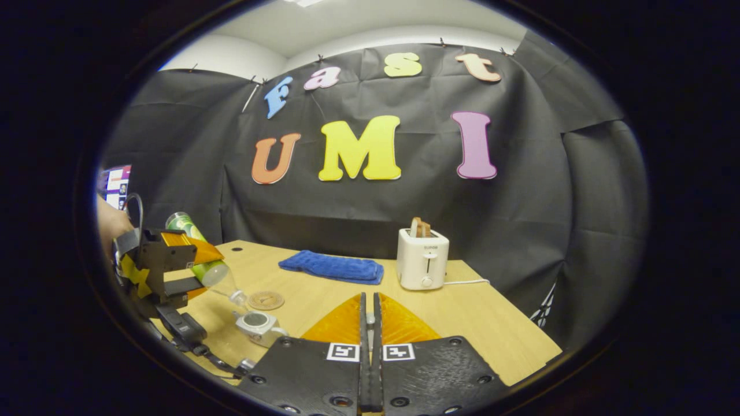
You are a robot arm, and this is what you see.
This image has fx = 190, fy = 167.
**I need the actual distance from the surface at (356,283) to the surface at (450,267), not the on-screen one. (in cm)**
About 35.2 cm

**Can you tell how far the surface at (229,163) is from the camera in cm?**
About 91.7 cm

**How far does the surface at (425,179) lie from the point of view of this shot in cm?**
About 64.4 cm

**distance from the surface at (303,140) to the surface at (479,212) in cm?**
About 86.0 cm

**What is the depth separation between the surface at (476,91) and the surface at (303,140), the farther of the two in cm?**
About 26.6 cm

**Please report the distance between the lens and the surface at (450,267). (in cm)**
About 62.1 cm

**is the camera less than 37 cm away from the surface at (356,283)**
No

